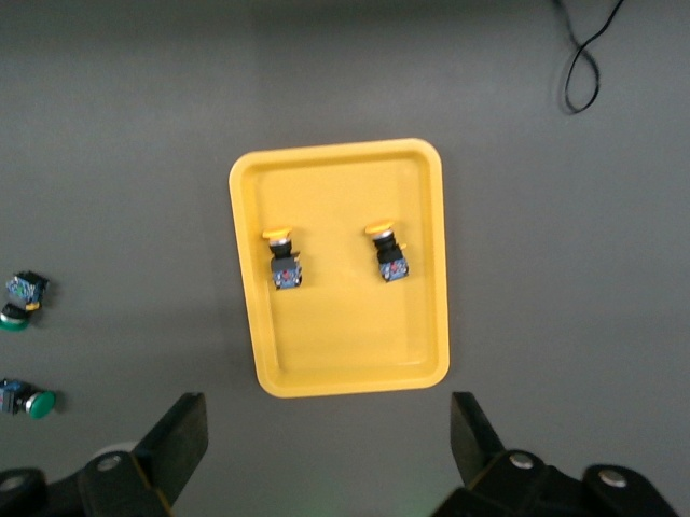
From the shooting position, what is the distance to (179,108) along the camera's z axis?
53.5 cm

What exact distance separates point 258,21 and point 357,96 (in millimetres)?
152

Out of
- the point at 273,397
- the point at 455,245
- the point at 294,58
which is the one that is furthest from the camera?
the point at 273,397

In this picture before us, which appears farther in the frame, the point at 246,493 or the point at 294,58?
the point at 246,493

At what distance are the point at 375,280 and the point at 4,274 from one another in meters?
0.526

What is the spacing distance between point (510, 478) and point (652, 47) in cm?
61.4

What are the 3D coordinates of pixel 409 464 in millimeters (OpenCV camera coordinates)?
(94, 314, 636)

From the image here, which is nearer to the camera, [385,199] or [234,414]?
[385,199]

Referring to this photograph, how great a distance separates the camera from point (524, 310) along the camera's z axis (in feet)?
1.903

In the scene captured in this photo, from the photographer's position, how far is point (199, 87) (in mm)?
529

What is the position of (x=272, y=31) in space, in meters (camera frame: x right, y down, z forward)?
(-0.094, -0.284, 0.514)

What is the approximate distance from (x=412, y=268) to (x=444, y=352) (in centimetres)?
12.5

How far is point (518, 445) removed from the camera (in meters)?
0.625

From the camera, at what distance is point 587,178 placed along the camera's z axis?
54.1cm

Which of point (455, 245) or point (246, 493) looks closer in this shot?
point (455, 245)

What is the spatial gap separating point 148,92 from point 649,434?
0.856 meters

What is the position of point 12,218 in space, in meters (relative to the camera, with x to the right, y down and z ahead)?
(-0.463, -0.058, 0.570)

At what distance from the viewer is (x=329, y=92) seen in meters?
0.526

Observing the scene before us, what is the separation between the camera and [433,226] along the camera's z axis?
531 millimetres

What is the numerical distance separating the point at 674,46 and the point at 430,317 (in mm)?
449

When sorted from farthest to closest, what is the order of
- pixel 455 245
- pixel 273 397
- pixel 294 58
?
1. pixel 273 397
2. pixel 455 245
3. pixel 294 58

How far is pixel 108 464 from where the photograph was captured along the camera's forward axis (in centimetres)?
10.4

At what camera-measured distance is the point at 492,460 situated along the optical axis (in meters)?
0.110
